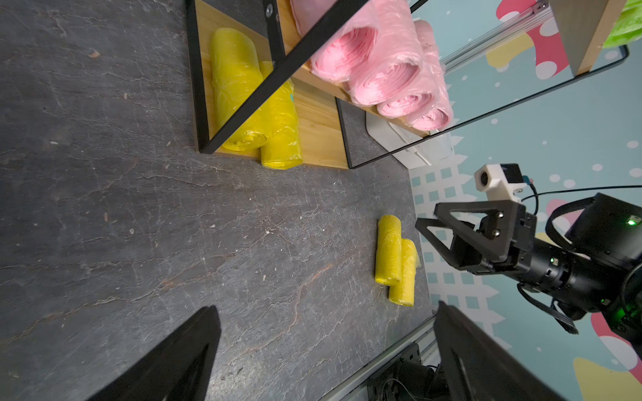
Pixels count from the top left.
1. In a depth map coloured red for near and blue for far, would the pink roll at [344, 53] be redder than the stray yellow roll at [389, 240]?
Yes.
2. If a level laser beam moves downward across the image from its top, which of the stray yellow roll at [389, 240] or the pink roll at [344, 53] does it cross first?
The pink roll.
